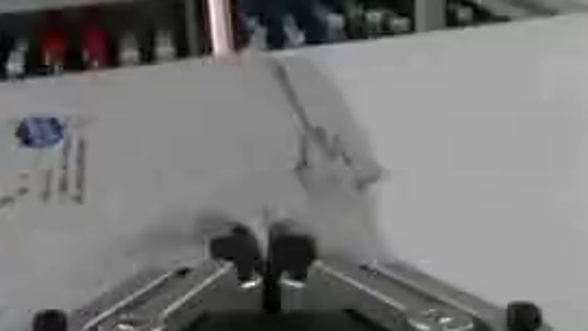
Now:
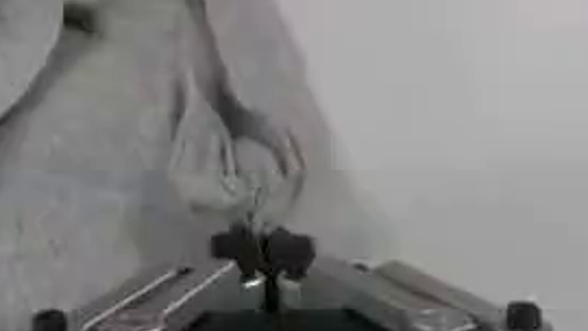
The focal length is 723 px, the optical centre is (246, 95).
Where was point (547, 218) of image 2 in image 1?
[511, 185]
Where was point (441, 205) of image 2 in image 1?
[446, 180]
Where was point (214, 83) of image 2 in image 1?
[310, 127]
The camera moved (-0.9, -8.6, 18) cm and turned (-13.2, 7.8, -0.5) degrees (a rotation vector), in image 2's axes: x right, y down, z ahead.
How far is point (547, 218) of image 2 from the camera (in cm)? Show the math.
Same point in image 1: (511, 185)
Lens distortion: small
Corrected for the turn = (511, 185) rotated by (13.2, -7.8, 0.5) degrees = (403, 19)
Shift in y = 19 − 218 = -199 px
Pixels from centre = 19 − 95 = -76 px
Depth = (focal length × move down − pixels from centre × move ahead) / shift = (723 × (-8.6) − (-76) × 18) / (-199) = (-6217.8 − (-1368)) / (-199) = -4849.8 / (-199) = 24.4 cm
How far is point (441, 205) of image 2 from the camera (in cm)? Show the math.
Same point in image 1: (446, 180)
Lens distortion: small
Corrected for the turn = (446, 180) rotated by (13.2, -7.8, 0.5) degrees = (343, 14)
Shift in y = 14 − 205 = -191 px
Pixels from centre = 14 − 95 = -81 px
Depth = (focal length × move down − pixels from centre × move ahead) / shift = (723 × (-8.6) − (-81) × 18) / (-191) = (-6217.8 − (-1458)) / (-191) = -4759.8 / (-191) = 24.9 cm
